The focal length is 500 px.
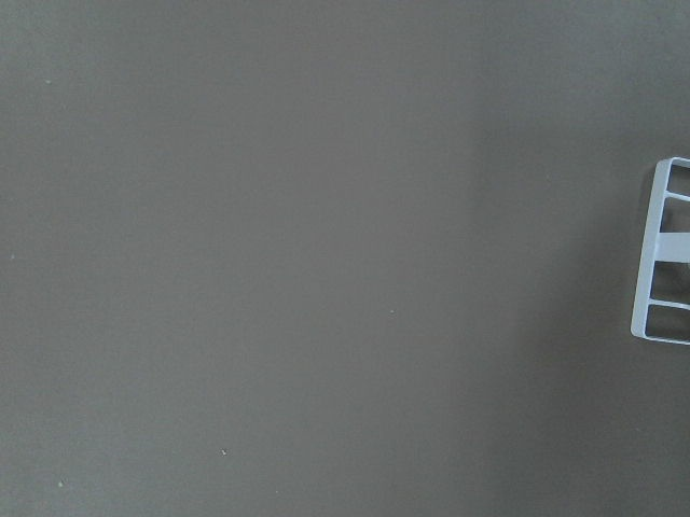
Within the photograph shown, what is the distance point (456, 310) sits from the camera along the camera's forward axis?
0.355 metres

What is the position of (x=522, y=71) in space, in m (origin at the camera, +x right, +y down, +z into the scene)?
(0.125, -0.135, 0.355)

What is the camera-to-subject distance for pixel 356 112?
0.344 meters

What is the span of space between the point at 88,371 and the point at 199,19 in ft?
0.799

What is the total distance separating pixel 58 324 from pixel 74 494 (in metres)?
0.114

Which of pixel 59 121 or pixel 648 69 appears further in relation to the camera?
pixel 648 69

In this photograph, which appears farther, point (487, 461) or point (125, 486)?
point (487, 461)

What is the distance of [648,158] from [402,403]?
25.2cm

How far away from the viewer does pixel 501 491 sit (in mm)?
362

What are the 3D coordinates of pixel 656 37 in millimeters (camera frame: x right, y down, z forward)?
(227, -164, 364)

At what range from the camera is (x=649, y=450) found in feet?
1.223

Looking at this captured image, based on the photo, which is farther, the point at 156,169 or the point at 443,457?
the point at 443,457

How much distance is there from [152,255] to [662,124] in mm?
374

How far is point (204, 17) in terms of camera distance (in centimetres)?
33.2

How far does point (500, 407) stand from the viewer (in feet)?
1.182

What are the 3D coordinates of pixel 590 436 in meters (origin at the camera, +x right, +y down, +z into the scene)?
(0.180, 0.129, 0.368)

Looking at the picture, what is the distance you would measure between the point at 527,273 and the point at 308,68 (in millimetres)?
210

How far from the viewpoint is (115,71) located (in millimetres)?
327

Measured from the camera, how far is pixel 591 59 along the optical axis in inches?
14.15

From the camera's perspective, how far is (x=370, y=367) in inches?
13.77

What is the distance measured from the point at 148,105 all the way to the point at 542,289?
300mm
